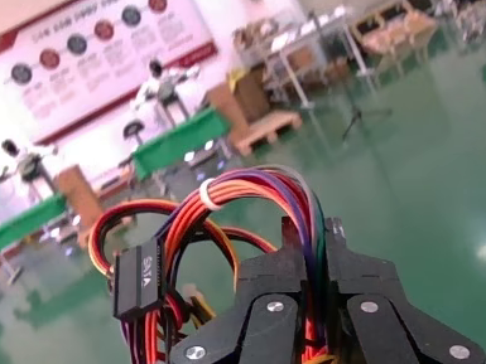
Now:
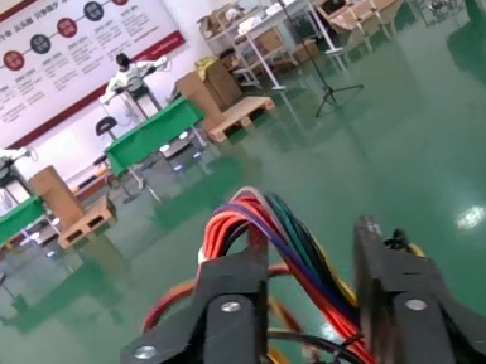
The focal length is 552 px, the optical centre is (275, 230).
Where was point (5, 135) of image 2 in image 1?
[35, 131]
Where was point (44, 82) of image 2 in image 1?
[77, 82]
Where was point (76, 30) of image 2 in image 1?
[112, 34]
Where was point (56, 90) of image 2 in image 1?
[87, 90]
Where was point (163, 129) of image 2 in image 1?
[190, 137]
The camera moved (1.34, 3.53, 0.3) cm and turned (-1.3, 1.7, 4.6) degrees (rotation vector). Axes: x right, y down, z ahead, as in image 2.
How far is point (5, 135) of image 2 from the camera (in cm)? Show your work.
Same point in image 1: (35, 131)
Lens distortion: small
With the camera's turn undone = (35, 131) rotated by (1.3, -1.7, -4.6) degrees = (6, 137)
Parallax in y = 137 - 135 = 2 px, too small to triangulate
Estimated depth ~ 821.1 cm
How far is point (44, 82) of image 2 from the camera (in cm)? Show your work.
Same point in image 1: (77, 82)
Lens distortion: small
With the camera's turn undone = (77, 82) rotated by (1.3, -1.7, -4.6) degrees = (45, 84)
Parallax in y = 84 - 82 = 2 px, too small to triangulate
Estimated depth ~ 819.4 cm
